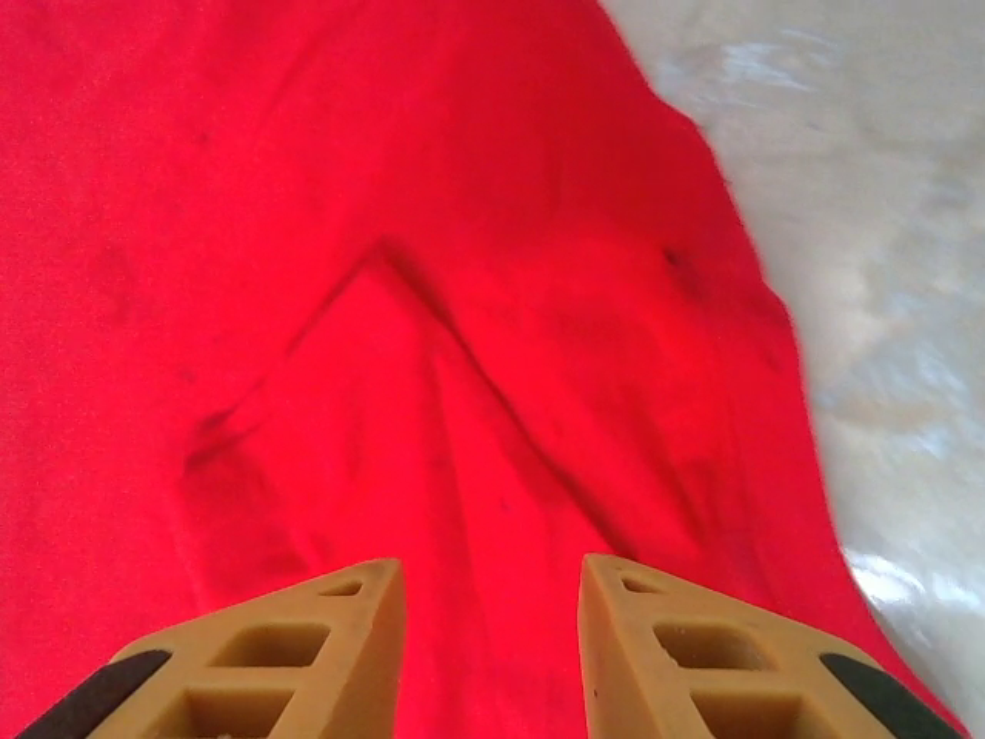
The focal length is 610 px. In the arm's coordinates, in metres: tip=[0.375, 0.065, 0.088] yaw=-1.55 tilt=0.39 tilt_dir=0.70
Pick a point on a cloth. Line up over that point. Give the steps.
Cloth: pixel (310, 185)
Spot straight below the gripper: (561, 451)
Offset right in the picture ~ -0.072 m
Offset up in the picture ~ 0.071 m
Picture right, in the arm's axes = (cos(yaw), sin(yaw)) = (cos(-1.55), sin(-1.55)) = (0.021, -1.000)
Picture up, in the arm's axes = (-sin(yaw), cos(yaw)) = (1.000, 0.021)
Move = offset right * picture right + offset up * picture up = -0.072 * (0.021, -1.000) + 0.071 * (1.000, 0.021) = (0.069, 0.073) m
Goal = tip + move = (0.375, 0.065) + (0.069, 0.073) = (0.444, 0.138) m
Distance to move = sqrt(0.069**2 + 0.073**2) = 0.100 m
Already lined up (within 0.02 m)? 0.100 >= 0.02, so no
